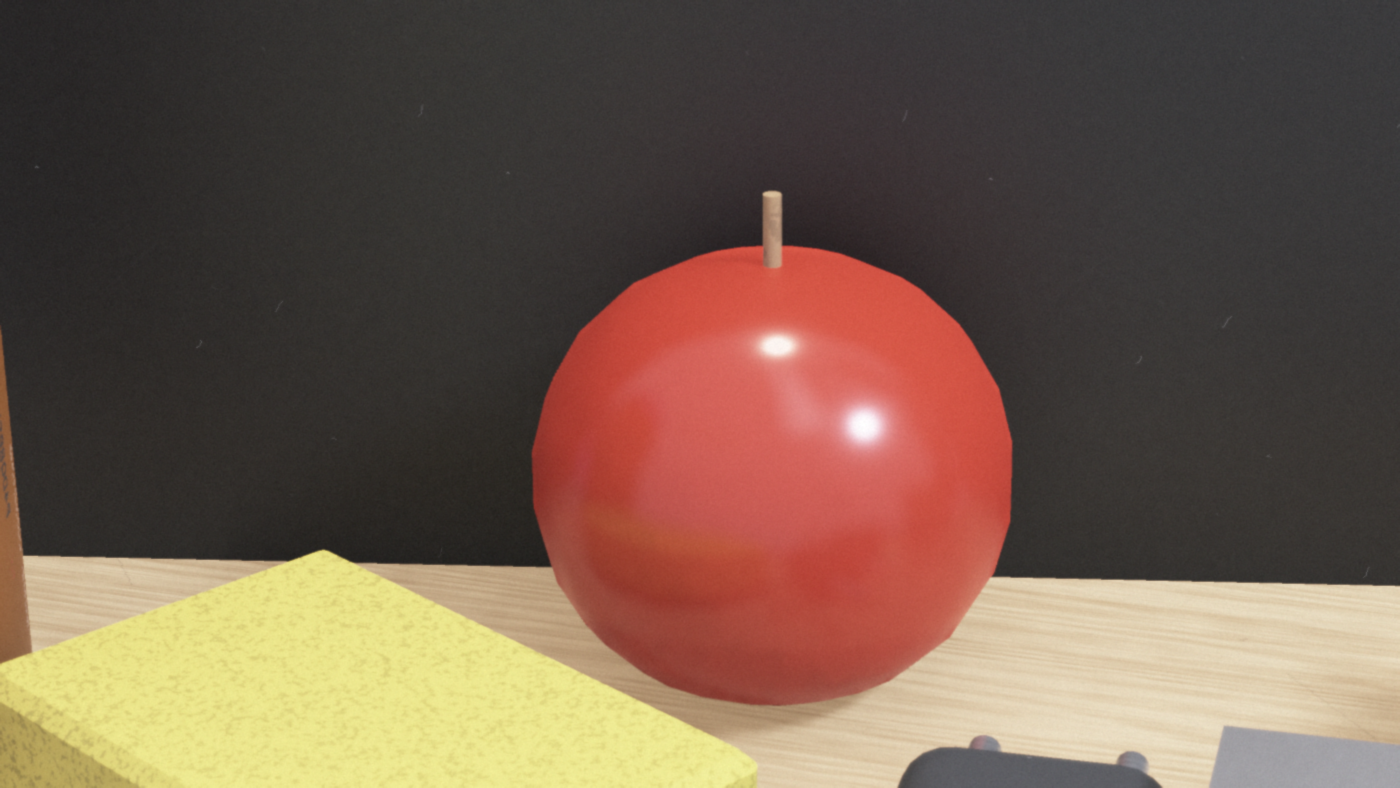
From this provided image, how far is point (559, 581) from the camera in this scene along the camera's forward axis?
42.1cm

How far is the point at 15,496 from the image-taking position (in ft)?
1.301

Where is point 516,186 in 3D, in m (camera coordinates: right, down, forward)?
(-0.027, -0.031, 0.451)

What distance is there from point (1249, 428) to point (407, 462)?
128 millimetres

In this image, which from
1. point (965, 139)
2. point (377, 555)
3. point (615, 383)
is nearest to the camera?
point (615, 383)

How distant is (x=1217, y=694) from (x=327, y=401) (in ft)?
0.464

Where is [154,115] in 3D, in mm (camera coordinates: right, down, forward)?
(-81, -41, 451)

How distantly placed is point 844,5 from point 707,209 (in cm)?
3.7

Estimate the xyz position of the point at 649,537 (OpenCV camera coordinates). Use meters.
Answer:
(-0.007, 0.019, 0.398)

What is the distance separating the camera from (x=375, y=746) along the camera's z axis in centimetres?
36.0

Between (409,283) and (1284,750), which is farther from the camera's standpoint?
(409,283)

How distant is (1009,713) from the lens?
0.425 m

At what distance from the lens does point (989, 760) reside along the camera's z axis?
1.206 ft

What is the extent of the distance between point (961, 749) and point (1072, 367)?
100 millimetres

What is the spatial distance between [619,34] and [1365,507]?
5.25 inches

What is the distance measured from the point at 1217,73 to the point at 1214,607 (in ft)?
0.265

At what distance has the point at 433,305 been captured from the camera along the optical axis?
18.06 inches

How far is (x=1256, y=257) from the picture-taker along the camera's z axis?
1.465 feet

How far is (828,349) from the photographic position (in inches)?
15.72

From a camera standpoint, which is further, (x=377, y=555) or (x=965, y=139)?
(x=377, y=555)

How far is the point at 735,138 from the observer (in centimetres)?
44.6

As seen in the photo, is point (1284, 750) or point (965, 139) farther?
point (965, 139)

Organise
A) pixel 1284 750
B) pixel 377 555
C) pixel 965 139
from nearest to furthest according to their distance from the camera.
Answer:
pixel 1284 750 < pixel 965 139 < pixel 377 555
